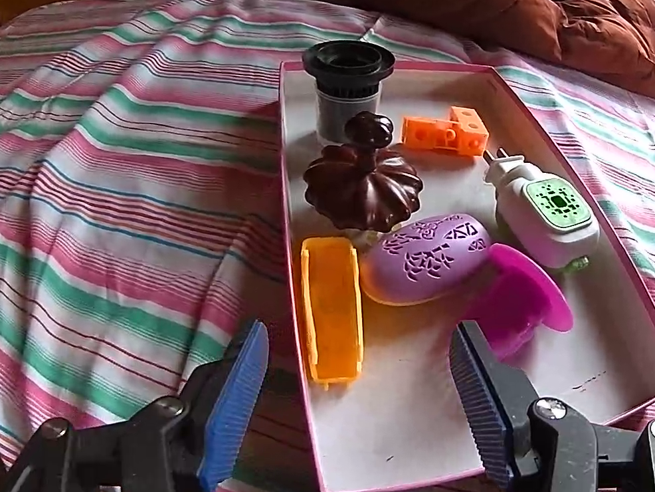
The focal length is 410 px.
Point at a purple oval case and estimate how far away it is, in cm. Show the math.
Position in the image: (427, 254)
Endpoints: (407, 225), (443, 293)
Span in the image = sqrt((443 - 407)**2 + (293 - 225)**2) = 77 px
True span ~ 3.9 cm
Distance from the camera = focal length * true span / span in the image = 410 * 3.9 / 77 = 20.8 cm
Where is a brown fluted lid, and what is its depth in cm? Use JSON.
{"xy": [361, 186], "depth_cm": 20.6}
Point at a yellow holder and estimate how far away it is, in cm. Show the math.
Position in the image: (330, 308)
Endpoints: (298, 313), (361, 309)
Span in the image = sqrt((361 - 298)**2 + (313 - 309)**2) = 63 px
True span ~ 2.8 cm
Distance from the camera = focal length * true span / span in the image = 410 * 2.8 / 63 = 18.2 cm
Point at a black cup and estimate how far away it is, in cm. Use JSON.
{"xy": [349, 80], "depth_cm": 23.2}
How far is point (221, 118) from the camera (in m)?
0.302
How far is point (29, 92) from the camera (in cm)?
31.8
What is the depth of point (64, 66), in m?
0.345
